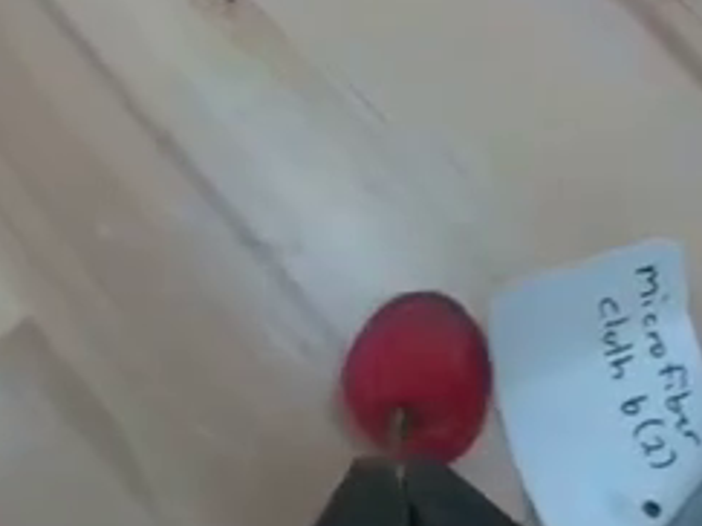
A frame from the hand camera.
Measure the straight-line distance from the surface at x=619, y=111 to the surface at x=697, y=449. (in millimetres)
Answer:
58
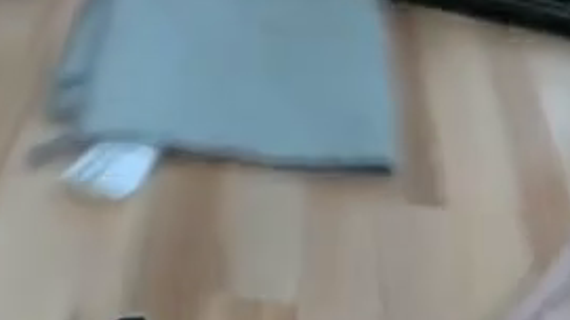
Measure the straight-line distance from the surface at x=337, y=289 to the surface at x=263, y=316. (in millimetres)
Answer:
42
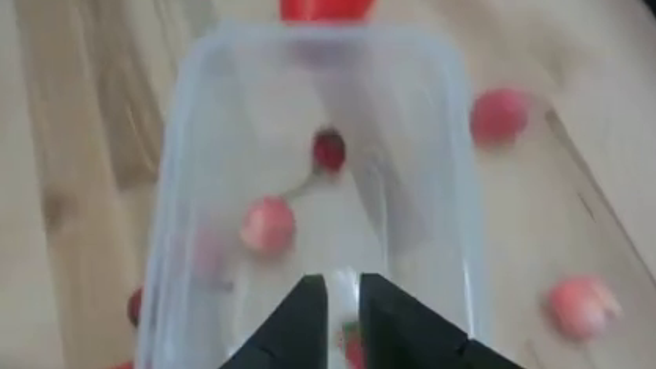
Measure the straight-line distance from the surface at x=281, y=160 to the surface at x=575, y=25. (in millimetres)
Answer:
213
